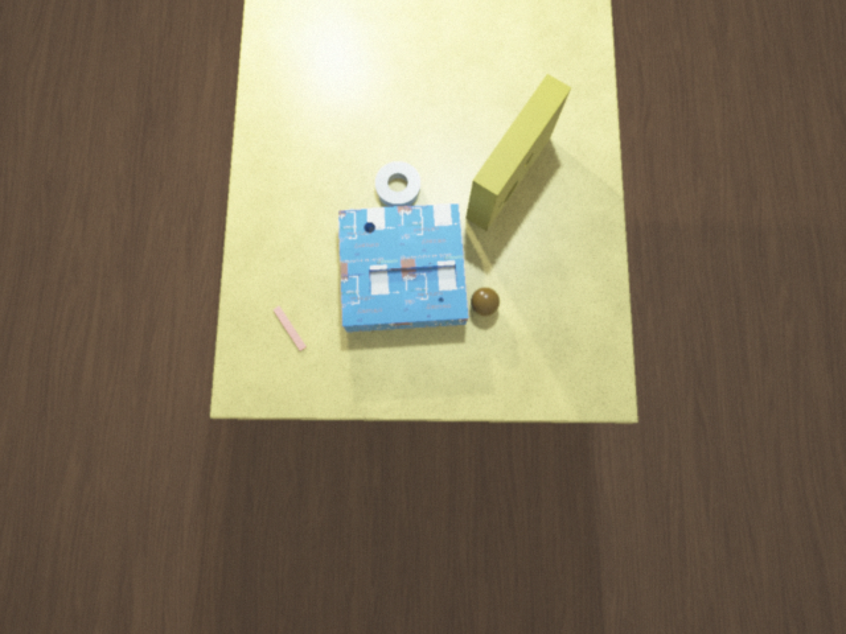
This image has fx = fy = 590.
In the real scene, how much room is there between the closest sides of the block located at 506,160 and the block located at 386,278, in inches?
0.5
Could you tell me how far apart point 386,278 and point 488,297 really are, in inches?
5.8
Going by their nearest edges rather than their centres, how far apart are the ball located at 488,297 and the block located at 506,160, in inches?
3.7
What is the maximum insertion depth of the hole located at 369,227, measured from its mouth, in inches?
0.9
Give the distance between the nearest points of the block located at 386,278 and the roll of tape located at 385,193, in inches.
0.6
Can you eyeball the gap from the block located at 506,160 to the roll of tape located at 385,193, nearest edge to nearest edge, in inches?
3.1
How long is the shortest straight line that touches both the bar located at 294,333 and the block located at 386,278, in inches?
2.4
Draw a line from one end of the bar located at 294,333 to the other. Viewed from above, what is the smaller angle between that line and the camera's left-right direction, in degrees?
55
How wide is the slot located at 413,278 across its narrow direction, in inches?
1.3
